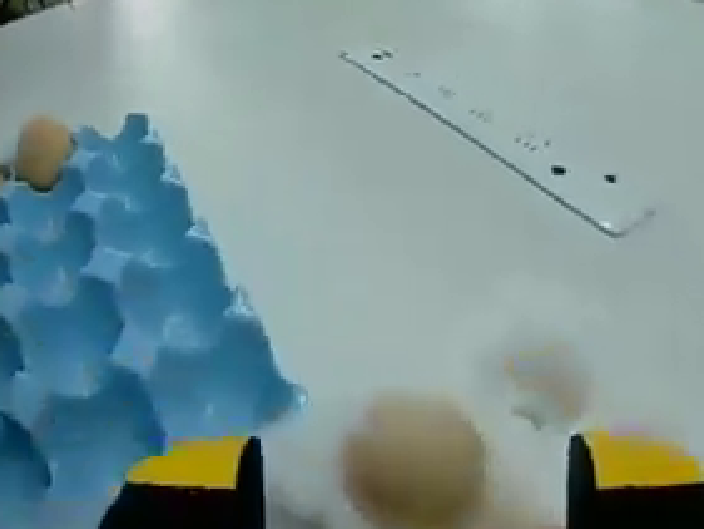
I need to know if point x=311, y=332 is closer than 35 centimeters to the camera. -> yes
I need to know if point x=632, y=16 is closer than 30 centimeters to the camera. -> no
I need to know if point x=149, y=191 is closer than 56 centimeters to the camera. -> yes
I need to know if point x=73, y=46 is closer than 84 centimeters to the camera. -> yes
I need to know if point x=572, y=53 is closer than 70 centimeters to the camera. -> yes
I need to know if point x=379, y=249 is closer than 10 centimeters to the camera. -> no
